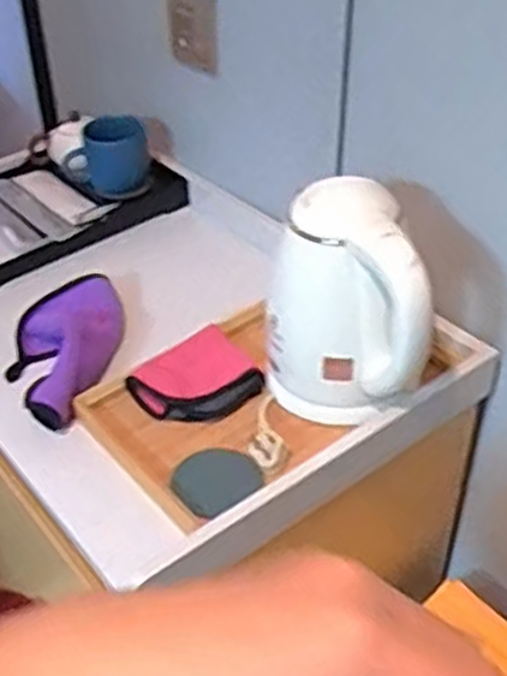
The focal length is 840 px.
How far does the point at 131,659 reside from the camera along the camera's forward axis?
23.3 centimetres

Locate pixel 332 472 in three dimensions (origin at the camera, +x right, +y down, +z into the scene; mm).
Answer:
(68, 116, 732)

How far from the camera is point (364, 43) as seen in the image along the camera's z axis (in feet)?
2.75

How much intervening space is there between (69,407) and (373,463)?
0.978 feet

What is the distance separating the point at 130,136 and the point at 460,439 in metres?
0.58

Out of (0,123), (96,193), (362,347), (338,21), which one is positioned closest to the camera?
(362,347)

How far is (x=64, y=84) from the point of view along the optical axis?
1.21 meters

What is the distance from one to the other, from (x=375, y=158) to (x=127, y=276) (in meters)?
0.34

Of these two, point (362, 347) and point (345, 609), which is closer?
point (345, 609)

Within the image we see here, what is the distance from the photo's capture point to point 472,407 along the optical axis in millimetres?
850

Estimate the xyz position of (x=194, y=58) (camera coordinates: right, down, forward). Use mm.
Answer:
(-72, -335, 1027)

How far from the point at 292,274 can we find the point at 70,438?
0.875 feet

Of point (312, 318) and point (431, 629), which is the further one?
point (312, 318)

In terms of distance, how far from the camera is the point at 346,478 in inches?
29.60

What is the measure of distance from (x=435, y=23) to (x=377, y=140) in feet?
0.40

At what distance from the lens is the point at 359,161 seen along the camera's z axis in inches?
35.12

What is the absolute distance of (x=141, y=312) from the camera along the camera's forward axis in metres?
1.00

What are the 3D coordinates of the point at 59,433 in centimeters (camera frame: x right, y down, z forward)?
(-18.9, 9.3, 80.7)

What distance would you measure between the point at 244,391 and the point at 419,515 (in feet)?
0.79

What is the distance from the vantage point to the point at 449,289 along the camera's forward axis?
2.741 ft

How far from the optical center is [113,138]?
110.0cm

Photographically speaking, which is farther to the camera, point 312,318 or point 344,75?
point 344,75

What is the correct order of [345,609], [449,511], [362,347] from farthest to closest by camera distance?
[449,511] > [362,347] > [345,609]
